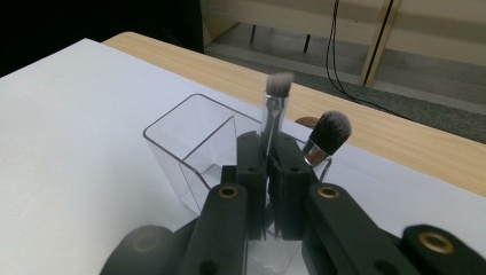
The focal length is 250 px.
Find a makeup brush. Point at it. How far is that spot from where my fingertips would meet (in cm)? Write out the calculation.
Where the fingertips would meet: at (262, 151), depth: about 11.2 cm
Makeup brush: at (331, 132), depth: about 14.9 cm
Forward = object depth - fingertip depth = 14.9 - 11.2 = 3.7 cm
Right of the fingertips: about 4.5 cm
Down from the fingertips: about -0.9 cm
Distance = sqrt(forward^2 + right^2 + down^2) = sqrt(3.7^2 + 4.5^2 + (-0.9)^2) = 5.9 cm
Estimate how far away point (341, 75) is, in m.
1.53
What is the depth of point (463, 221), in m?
0.22
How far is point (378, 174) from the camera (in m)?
0.26
